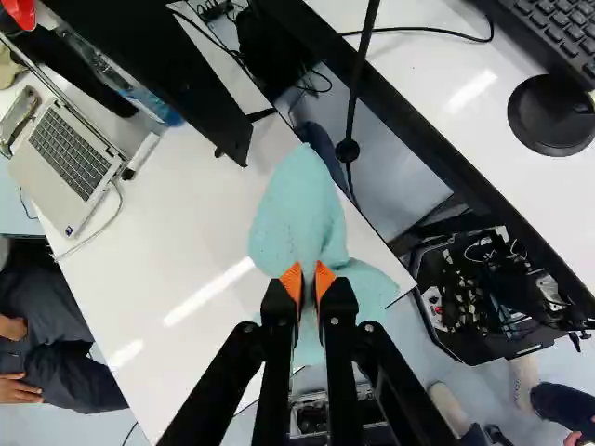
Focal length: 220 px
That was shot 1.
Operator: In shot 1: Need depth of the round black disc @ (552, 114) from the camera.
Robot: 21cm
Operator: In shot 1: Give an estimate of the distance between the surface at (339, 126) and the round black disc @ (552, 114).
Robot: 109cm
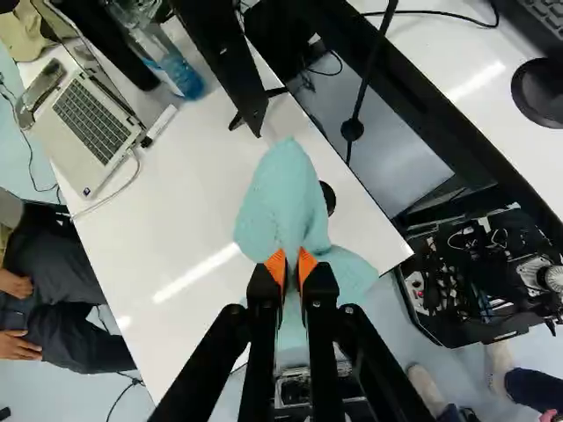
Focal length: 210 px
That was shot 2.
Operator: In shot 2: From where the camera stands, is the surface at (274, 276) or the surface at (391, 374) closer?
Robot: The surface at (391, 374)
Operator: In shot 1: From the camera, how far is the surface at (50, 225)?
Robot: 49cm
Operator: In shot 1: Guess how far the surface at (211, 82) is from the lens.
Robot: 26cm
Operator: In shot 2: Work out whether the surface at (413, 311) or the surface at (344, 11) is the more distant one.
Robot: The surface at (413, 311)
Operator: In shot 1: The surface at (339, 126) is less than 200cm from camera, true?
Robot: Yes
